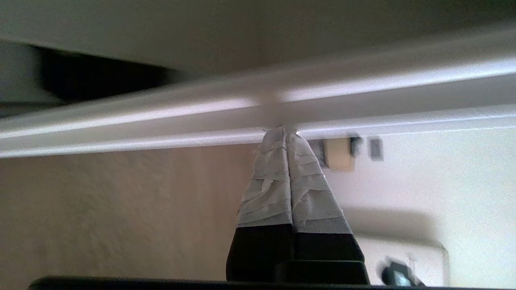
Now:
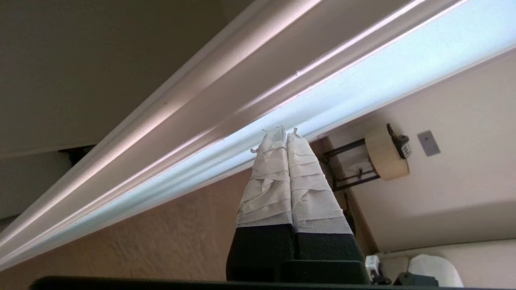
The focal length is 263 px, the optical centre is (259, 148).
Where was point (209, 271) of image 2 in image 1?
[157, 213]
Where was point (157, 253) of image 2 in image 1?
[110, 183]
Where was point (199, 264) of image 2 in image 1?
[149, 204]
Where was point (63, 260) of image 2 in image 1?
[6, 166]
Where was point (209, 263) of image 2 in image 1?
[158, 205]
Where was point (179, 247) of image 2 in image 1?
[133, 182]
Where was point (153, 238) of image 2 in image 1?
[109, 168]
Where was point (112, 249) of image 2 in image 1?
[64, 168]
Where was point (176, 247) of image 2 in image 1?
[130, 182]
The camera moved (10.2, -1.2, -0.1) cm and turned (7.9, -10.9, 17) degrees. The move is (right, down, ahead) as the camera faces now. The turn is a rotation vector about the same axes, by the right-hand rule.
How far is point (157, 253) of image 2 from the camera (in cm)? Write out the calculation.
In image 1: (110, 183)
Lens distortion: small
Without the rotation = (110, 183) rotated by (-7.9, 10.9, -17) degrees = (186, 250)
Disparity in x = 186 − 157 = 29 px
Pixels from centre = 186 − 259 = -73 px
Depth = (focal length × move right − pixels from centre × move ahead) / disparity = (263 × 10.2 − (-73) × (-0.1)) / 29 = (2682.6 − 7.3) / 29 = 2675.3 / 29 = 92.3 cm
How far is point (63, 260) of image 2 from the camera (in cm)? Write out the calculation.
In image 1: (6, 166)
Lens distortion: small
Without the rotation = (6, 166) rotated by (-7.9, 10.9, -17) degrees = (100, 257)
Disparity in x = 100 − 63 = 37 px
Pixels from centre = 100 − 259 = -159 px
Depth = (focal length × move right − pixels from centre × move ahead) / disparity = (263 × 10.2 − (-159) × (-0.1)) / 37 = (2682.6 − 15.9) / 37 = 2666.7 / 37 = 72.1 cm
